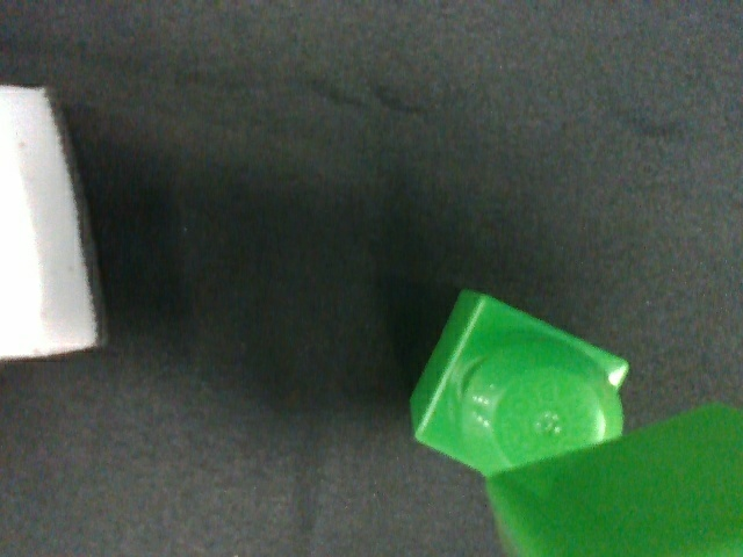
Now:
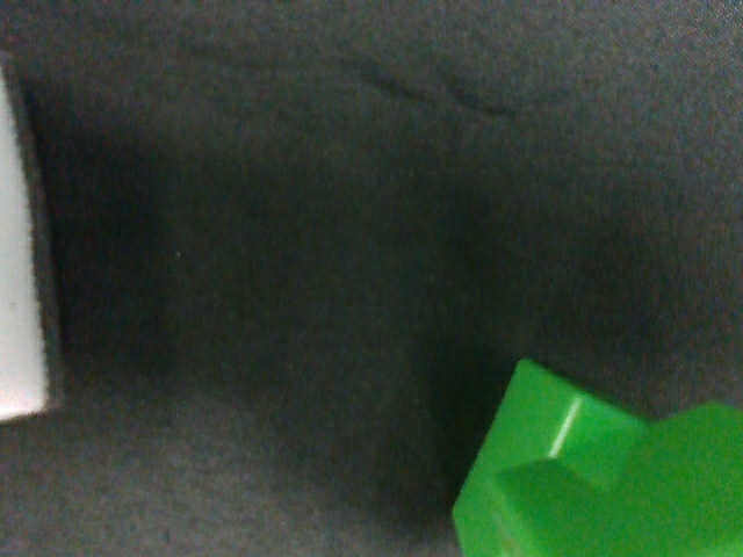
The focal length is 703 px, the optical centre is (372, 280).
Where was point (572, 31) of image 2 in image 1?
[466, 48]
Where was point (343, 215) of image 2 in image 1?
[305, 193]
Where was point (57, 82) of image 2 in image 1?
[87, 106]
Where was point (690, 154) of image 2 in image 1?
[557, 134]
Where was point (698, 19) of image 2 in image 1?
[559, 32]
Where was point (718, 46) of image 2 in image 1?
[575, 52]
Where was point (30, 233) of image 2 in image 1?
[77, 218]
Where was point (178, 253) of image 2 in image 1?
[184, 228]
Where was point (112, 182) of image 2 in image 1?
[132, 178]
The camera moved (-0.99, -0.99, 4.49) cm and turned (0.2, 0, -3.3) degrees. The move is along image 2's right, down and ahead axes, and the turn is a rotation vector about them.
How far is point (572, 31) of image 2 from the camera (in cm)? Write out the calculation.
Same point in image 1: (466, 48)
Lens distortion: small
Without the rotation = (466, 48) rotated by (-0.2, 0, 3.3) degrees = (479, 57)
Shift in x = 479 - 572 = -93 px
Pixels from centre = 479 - 372 = 107 px
Depth = (focal length × move right - pixels from centre × move ahead) / shift = (703 × (-0.99) - 107 × 4.49) / (-93) = (-695.97 - 480.43) / (-93) = -1176.4 / (-93) = 12.6 cm
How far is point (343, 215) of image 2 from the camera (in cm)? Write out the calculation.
Same point in image 1: (305, 193)
Lens distortion: small
Without the rotation = (305, 193) rotated by (-0.2, 0, 3.3) degrees = (310, 192)
Shift in x = 310 - 343 = -33 px
Pixels from centre = 310 - 372 = -62 px
Depth = (focal length × move right - pixels from centre × move ahead) / shift = (703 × (-0.99) - (-62) × 4.49) / (-33) = (-695.97 - (-278.38)) / (-33) = -417.59 / (-33) = 12.7 cm
